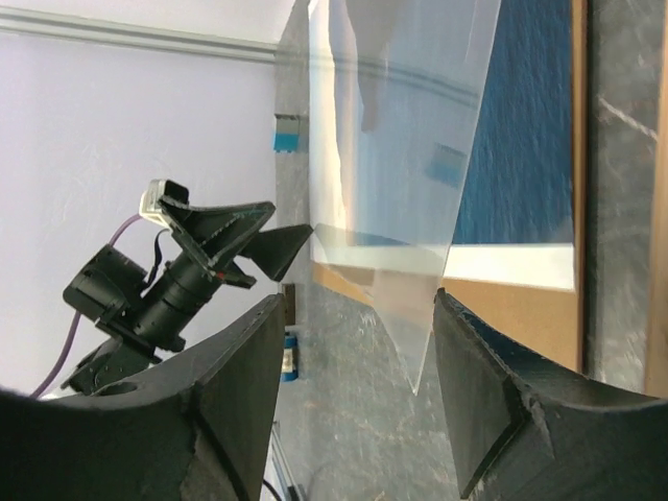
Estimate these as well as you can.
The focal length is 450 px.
- more remote of the spot at pixel (418, 208) and the spot at pixel (257, 34): the spot at pixel (257, 34)
- est. distance the spot at pixel (297, 399) to the spot at pixel (418, 208): 463 millimeters
- closest to lens, the spot at pixel (527, 190) or the spot at pixel (297, 399): the spot at pixel (527, 190)
- the spot at pixel (456, 99) range from camera: 224 millimeters
- the spot at pixel (599, 355) depth: 148 millimeters
- distance from camera to the spot at pixel (72, 36): 779 millimeters
